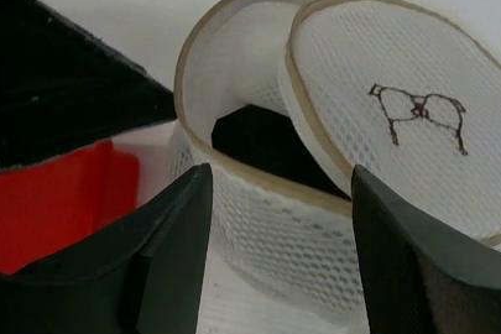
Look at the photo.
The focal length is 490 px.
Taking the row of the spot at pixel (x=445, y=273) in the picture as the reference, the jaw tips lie above it.
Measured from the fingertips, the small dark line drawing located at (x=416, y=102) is 0.126 m away.
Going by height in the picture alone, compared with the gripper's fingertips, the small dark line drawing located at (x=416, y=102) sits higher.
